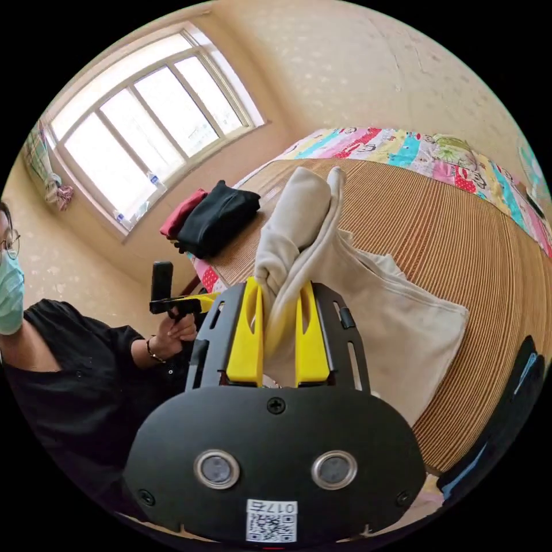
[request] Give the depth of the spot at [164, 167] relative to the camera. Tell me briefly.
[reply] Roughly 4.1 feet from the viewpoint.
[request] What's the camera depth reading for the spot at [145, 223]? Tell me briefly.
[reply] Roughly 4.3 feet from the viewpoint.
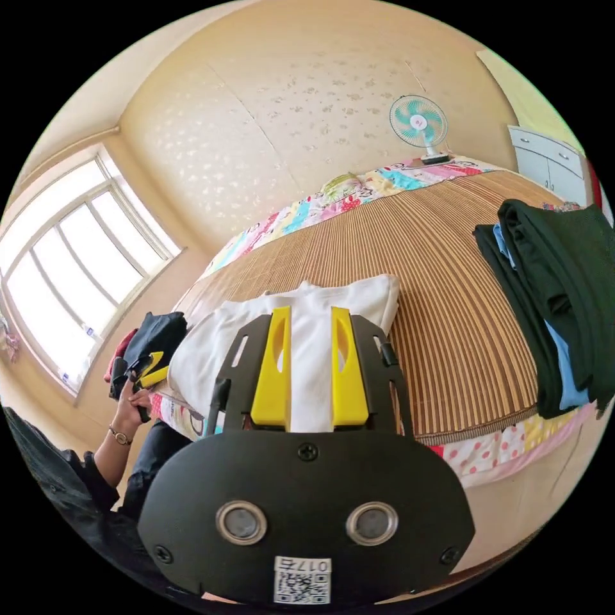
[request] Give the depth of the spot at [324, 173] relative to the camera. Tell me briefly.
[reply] Roughly 4.6 feet from the viewpoint.
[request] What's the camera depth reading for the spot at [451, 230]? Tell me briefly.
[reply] Roughly 1.2 feet from the viewpoint.
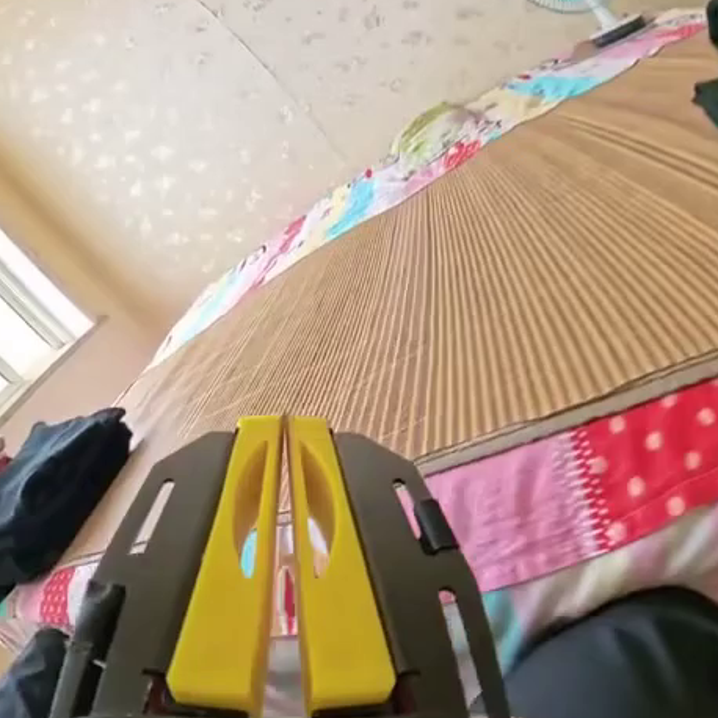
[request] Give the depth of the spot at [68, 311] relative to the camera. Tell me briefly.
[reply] Roughly 7.2 feet from the viewpoint.
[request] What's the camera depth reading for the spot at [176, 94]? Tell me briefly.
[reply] Roughly 6.0 feet from the viewpoint.
